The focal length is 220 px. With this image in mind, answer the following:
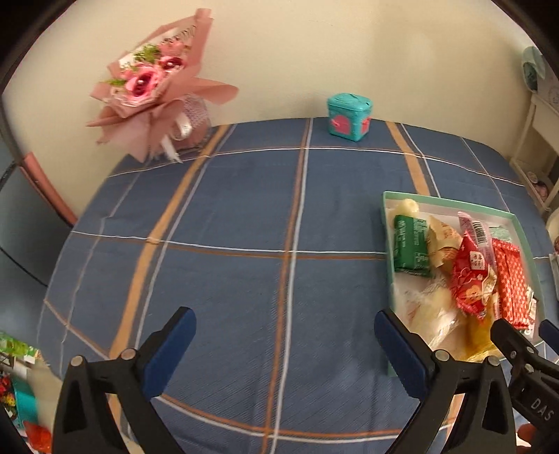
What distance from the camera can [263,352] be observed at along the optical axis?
209 millimetres

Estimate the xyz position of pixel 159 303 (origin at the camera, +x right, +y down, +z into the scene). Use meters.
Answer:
(-0.172, 0.081, 0.254)

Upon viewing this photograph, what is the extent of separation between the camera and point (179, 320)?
0.284 feet

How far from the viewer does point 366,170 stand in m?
0.339

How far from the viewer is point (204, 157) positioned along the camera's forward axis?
433mm

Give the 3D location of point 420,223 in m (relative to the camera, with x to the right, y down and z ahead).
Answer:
(0.176, -0.028, 0.234)

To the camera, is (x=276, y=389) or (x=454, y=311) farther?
(x=276, y=389)

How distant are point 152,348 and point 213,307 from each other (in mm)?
185

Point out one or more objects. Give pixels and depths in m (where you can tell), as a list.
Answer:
- tray (388,224)
- pink bouquet (157,87): 0.242 m
- red triangular packet (470,279)
- red patterned packet (512,283)

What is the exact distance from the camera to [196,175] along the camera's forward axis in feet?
1.299

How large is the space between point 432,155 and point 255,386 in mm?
513

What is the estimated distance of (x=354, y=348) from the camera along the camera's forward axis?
0.650 ft

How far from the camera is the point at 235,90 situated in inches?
12.99

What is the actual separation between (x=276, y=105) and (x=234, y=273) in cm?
44.4

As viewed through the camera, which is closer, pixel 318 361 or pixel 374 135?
pixel 318 361

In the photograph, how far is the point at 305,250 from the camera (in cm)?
27.3

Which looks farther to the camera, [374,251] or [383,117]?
[383,117]

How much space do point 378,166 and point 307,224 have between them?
187mm
